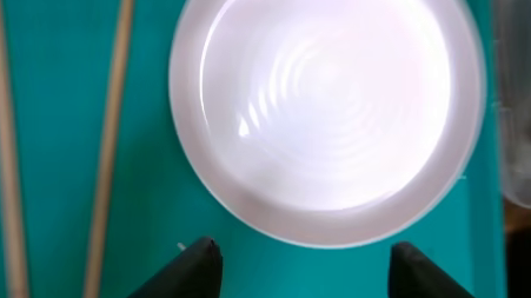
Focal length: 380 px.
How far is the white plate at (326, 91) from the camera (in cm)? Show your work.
Actual span: about 18.4 cm
Edges: (170, 80), (483, 80)
Apparent span = 483 - 170 = 313 px
Distance from the camera = focal length * actual span / apparent span = 380 * 18.4 / 313 = 22.3 cm
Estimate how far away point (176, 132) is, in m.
0.214
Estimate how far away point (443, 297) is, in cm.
6.5
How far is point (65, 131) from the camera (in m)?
0.200
